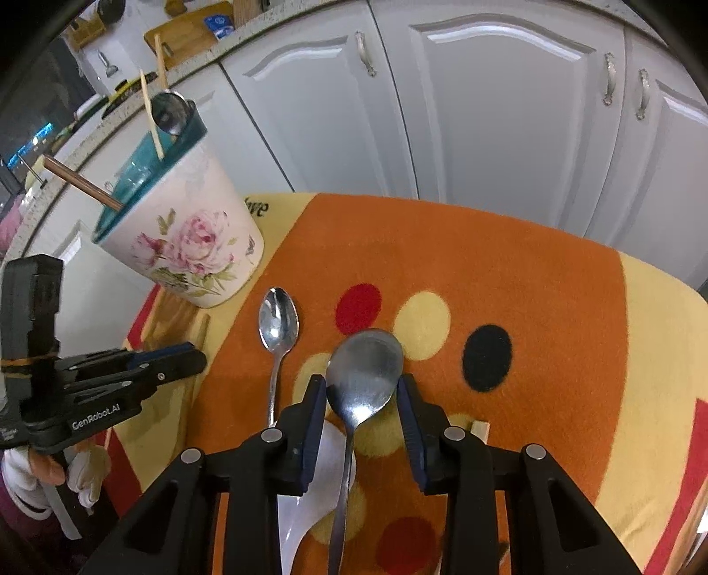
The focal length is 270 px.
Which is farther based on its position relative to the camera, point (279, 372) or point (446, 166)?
point (446, 166)

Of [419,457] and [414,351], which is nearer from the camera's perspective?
[419,457]

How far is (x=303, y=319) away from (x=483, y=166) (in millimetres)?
540

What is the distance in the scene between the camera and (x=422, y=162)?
556 mm

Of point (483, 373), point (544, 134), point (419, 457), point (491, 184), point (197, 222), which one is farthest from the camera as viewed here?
point (491, 184)

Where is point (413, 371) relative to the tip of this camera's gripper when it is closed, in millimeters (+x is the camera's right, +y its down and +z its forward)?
(28, -7, 7)

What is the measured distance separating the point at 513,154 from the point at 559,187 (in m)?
0.124

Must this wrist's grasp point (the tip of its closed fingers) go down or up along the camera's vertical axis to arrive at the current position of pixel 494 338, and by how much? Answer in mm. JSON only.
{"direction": "up", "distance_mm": 24}

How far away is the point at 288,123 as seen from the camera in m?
0.592

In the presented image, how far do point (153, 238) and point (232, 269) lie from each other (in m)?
0.070

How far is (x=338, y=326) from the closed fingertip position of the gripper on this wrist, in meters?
0.046

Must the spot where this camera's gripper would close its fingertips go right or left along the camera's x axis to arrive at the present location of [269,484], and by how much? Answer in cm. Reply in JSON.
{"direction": "left", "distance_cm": 2.5}

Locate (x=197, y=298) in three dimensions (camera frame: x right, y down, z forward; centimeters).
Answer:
(-12.8, -1.2, 19.3)

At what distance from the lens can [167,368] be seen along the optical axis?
0.149 meters

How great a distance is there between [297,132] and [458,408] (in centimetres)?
76.6

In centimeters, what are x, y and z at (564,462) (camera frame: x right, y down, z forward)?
(10.1, 7.2, 8.8)

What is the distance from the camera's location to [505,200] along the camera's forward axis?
1.730ft

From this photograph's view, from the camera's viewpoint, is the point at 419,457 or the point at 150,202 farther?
the point at 150,202

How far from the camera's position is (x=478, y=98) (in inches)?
13.54

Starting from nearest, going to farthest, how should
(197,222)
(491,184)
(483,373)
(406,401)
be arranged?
(406,401), (483,373), (197,222), (491,184)

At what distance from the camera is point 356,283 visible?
0.174 m

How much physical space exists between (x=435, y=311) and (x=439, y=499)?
0.327 feet

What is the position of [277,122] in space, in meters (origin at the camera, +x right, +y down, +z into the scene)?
(-0.220, -0.534, 0.601)

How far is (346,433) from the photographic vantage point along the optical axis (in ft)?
0.400

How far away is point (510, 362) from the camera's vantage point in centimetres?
12.2

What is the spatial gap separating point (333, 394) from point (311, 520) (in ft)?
0.218

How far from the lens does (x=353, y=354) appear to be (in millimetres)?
136
